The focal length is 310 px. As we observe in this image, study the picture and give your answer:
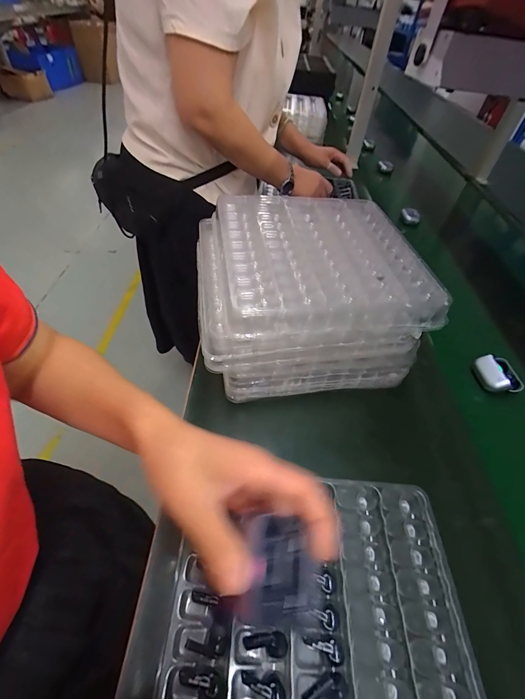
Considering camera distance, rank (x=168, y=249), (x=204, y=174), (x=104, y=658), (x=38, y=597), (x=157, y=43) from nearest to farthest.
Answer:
(x=38, y=597) < (x=104, y=658) < (x=157, y=43) < (x=204, y=174) < (x=168, y=249)

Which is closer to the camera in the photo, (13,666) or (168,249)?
(13,666)

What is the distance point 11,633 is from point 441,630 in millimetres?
381

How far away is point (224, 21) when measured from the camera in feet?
1.532

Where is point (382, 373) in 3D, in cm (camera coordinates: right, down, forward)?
(16.6, 3.4, 43.1)

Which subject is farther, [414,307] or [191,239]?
[191,239]

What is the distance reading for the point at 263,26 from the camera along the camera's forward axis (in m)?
0.545

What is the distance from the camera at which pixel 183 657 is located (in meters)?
0.248

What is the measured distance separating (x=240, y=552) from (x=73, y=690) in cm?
31.0

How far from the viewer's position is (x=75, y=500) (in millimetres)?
389

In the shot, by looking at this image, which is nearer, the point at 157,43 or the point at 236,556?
the point at 236,556

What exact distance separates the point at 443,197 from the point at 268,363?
98.2 cm

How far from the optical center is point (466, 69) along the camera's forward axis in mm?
626

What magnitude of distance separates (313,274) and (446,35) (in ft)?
2.165

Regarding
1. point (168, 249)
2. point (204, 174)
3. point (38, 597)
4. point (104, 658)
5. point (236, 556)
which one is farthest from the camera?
point (168, 249)

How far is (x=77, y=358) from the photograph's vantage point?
1.049 ft

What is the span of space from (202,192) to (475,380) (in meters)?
0.653

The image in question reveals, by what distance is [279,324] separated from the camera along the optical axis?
1.168 feet

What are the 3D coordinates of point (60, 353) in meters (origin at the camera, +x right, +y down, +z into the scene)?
(-0.206, 0.004, 0.318)

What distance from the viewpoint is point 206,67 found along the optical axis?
18.85 inches

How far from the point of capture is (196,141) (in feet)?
1.974

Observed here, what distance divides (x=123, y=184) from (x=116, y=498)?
632 mm

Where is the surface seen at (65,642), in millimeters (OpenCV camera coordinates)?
(-197, 293, 311)
